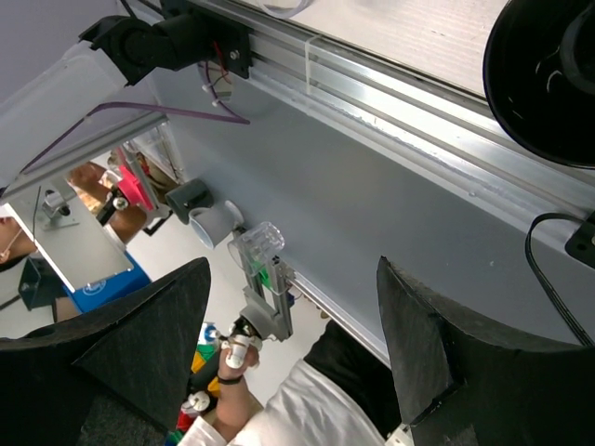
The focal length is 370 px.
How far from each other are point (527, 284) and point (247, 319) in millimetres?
809

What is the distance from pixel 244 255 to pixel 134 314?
63.4cm

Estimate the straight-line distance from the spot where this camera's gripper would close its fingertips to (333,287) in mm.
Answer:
572

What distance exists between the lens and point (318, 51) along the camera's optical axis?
38.5 cm

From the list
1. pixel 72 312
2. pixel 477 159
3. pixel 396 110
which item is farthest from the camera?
pixel 72 312

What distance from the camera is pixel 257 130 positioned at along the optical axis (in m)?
0.572

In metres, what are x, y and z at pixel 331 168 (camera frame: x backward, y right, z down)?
(-0.488, 0.036, -0.070)

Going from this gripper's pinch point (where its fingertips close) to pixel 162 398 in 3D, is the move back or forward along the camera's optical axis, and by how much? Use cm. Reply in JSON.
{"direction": "back", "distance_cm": 4.9}

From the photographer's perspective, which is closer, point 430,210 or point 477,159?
point 477,159

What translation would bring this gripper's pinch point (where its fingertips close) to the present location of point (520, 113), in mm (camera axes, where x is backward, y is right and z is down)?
(-76, 140, -85)

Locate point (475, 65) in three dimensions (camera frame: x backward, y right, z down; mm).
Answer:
(-278, 132, -120)

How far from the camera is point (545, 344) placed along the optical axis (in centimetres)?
6.5

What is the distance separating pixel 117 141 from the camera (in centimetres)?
78.9

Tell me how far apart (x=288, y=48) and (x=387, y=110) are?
5.64 inches

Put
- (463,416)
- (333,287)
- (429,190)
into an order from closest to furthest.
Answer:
(463,416) → (429,190) → (333,287)

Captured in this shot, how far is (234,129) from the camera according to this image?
62.7 cm

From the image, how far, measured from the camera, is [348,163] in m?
0.457

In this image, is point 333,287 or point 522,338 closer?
point 522,338

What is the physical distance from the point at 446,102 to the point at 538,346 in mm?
290

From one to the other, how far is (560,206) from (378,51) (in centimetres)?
20.4

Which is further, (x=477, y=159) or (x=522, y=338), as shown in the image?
(x=477, y=159)

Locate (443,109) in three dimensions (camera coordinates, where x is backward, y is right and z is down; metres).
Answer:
(-0.317, 0.122, -0.098)

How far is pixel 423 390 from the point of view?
0.088 metres

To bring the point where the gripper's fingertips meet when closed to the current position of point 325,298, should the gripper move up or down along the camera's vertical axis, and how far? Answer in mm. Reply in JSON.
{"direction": "down", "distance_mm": 145}

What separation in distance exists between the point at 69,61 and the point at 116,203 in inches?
42.24

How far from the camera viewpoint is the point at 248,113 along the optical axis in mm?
562

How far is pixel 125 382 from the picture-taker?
0.266 feet
